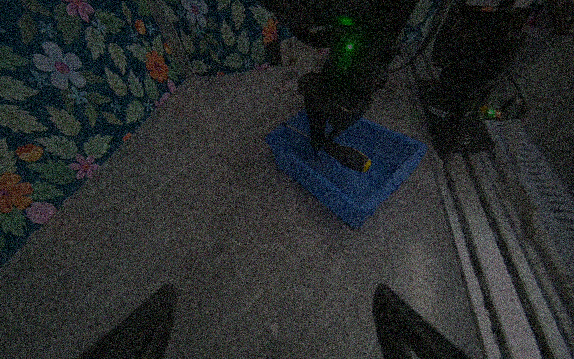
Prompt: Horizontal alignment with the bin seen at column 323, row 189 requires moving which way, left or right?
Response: Right

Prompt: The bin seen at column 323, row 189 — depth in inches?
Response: Roughly 11.0 inches

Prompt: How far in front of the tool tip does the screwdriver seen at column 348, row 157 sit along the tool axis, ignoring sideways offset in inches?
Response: Roughly 7.1 inches

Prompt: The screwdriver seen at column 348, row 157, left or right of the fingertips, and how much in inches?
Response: Right 3.7 inches

